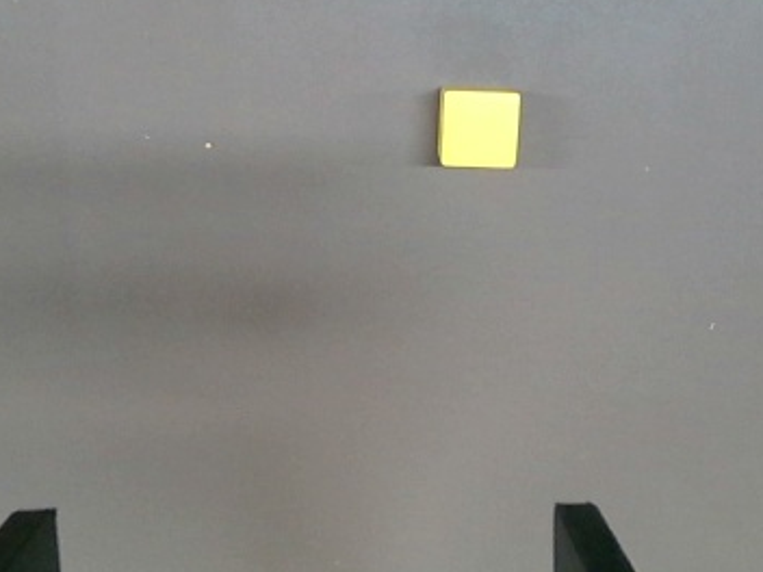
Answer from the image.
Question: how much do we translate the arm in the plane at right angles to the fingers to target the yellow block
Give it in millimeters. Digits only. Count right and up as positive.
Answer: [+91, +77]

